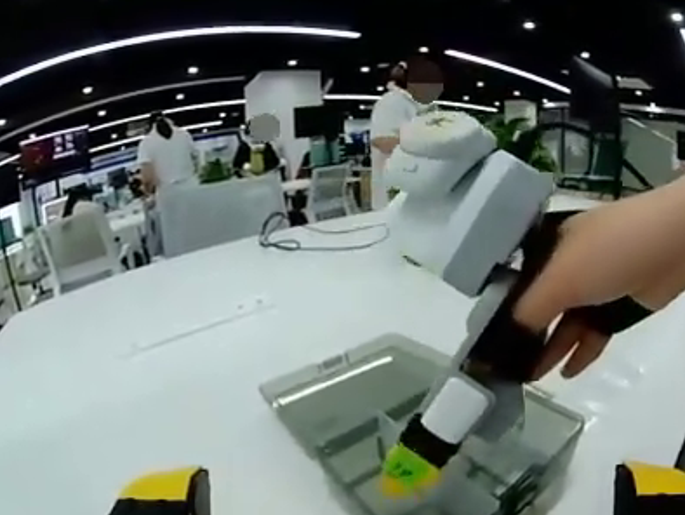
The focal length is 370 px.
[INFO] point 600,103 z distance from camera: 62.7 in
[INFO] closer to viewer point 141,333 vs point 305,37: point 141,333
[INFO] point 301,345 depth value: 17.9 in
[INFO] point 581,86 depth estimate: 63.6 in
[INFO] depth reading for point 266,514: 8.4 in
